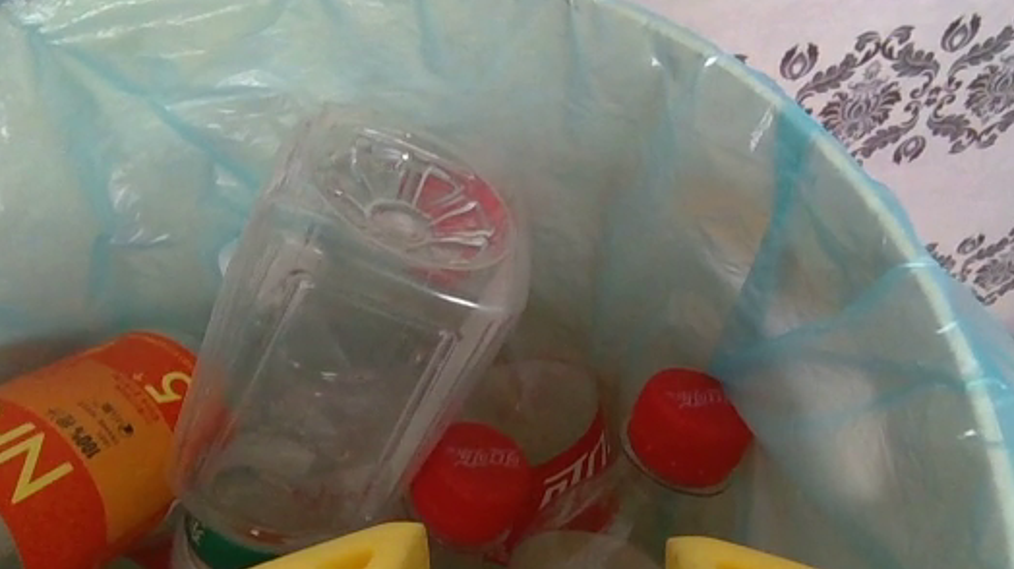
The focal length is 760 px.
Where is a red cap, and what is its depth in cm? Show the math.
Pixel: (473, 484)
Endpoints: (430, 458), (517, 518)
Span in the image = sqrt((517 - 430)^2 + (518 - 458)^2) = 106 px
Actual span ≈ 2.9 cm
Depth = focal length * actual span / span in the image = 760 * 2.9 / 106 = 20.8 cm
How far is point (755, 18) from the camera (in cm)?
24.1
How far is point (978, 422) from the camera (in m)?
0.110
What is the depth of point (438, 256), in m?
0.197
